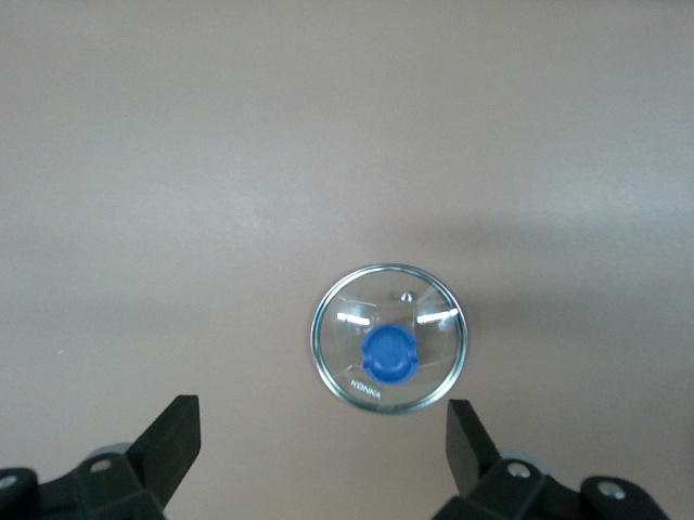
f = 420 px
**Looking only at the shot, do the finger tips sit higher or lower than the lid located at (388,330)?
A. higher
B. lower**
B

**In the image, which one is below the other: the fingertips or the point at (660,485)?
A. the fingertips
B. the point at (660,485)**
B

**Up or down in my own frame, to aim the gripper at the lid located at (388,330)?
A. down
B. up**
A

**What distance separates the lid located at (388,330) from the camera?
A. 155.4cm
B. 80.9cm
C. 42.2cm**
C

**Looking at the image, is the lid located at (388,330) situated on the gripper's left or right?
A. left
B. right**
B

